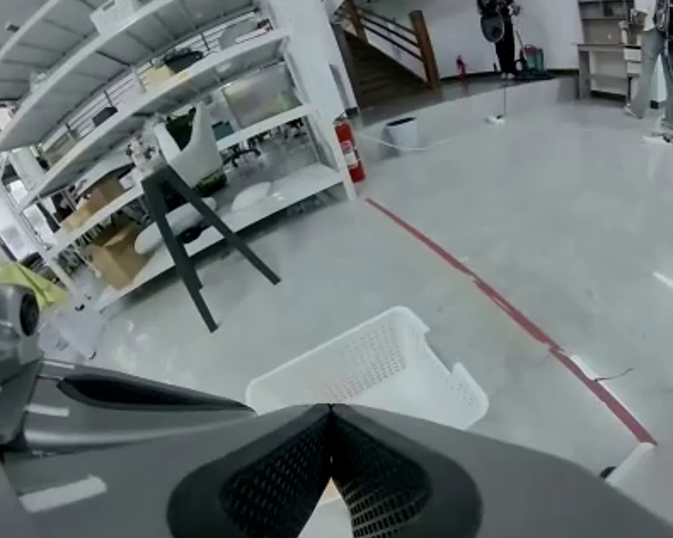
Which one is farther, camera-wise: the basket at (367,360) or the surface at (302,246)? The surface at (302,246)
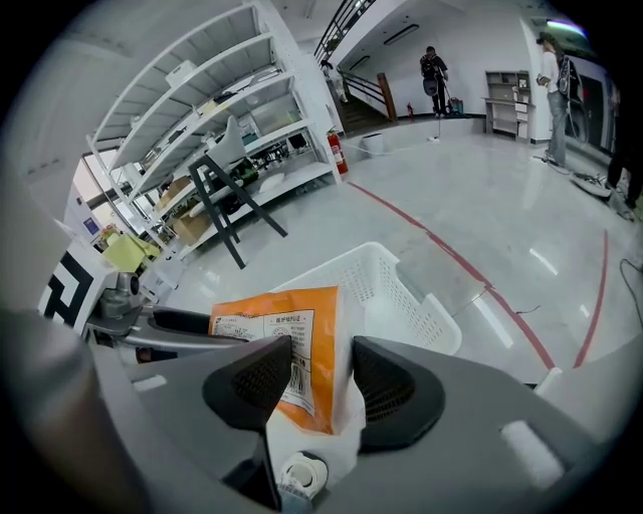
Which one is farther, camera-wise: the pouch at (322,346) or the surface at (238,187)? The surface at (238,187)
